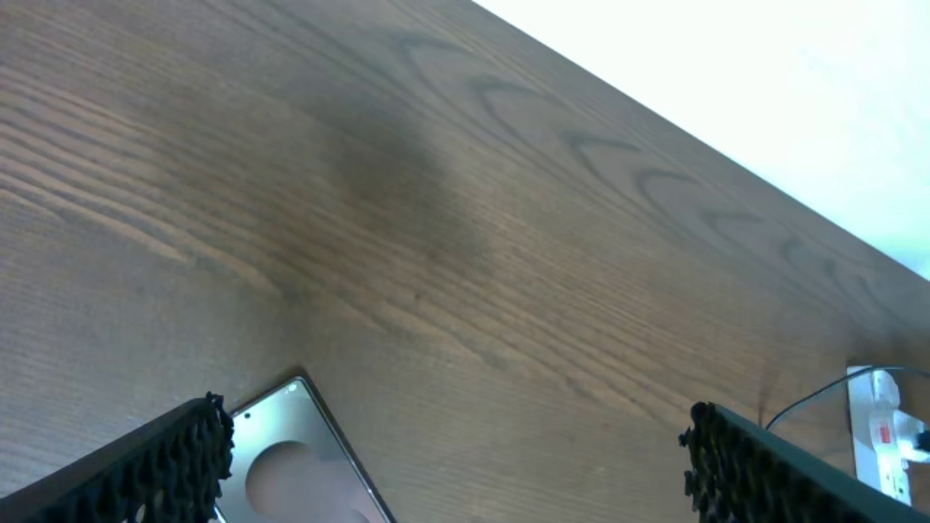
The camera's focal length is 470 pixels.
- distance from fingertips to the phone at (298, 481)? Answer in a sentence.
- Measured at the fingertips, my distance to the phone at (298, 481) is 25.4 cm.
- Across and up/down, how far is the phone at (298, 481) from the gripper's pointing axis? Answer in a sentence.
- The sideways and vertical offset from the gripper's axis to the phone at (298, 481) is 10.8 cm left and 18.5 cm down.
